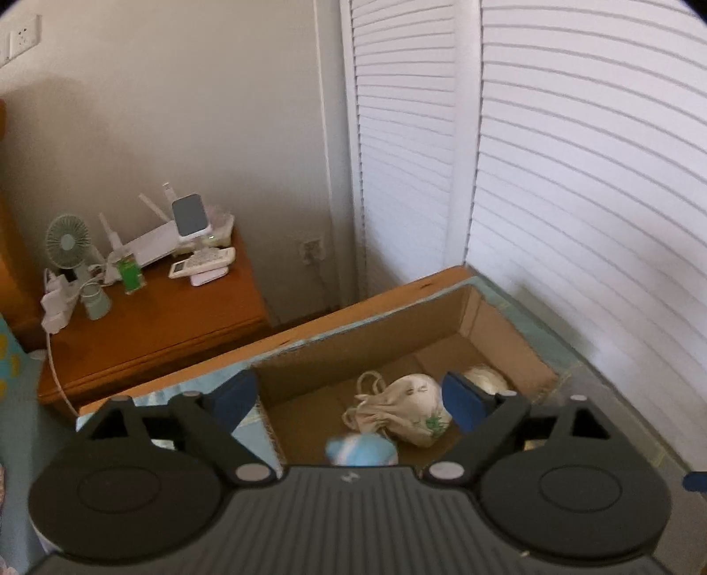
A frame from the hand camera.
[request] Which one is deeper in the image, the cluttered wooden nightstand near (146, 319) or the cardboard box near (508, 354)?
[reply] The cluttered wooden nightstand.
[request] What's the depth of point (420, 76) in this frame, in centimeters?
[reply] 45.1 centimetres.
[request] Find which of point (94, 346) and the cream drawstring pouch near (404, 414) lies farther from the camera.
[reply] Point (94, 346).
[request] At what distance from the camera does point (516, 38) appear, in centimeters?
[reply] 24.2 centimetres.
[request] Estimate the distance from the camera to point (576, 259). Report lengths in centimeters.
[reply] 29.8 centimetres.
[request] Check: point (413, 200) nearer than 34 centimetres to camera?
[reply] Nope.
[request] When you look at this photo, can you tell me which of the two, point (411, 416) or point (439, 366), is positioned farther away from the camera that took it?
[reply] Point (439, 366).
